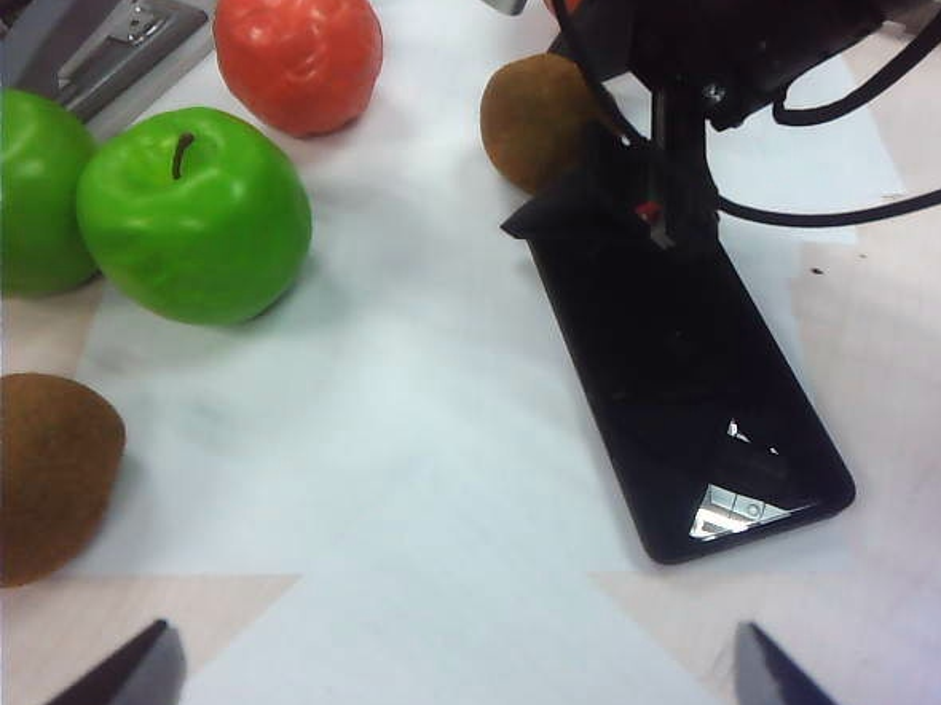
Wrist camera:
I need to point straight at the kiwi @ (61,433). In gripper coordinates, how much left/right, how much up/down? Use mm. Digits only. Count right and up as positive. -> -141, -60
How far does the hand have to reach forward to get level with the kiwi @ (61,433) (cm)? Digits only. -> 12
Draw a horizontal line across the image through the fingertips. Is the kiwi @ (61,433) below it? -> no
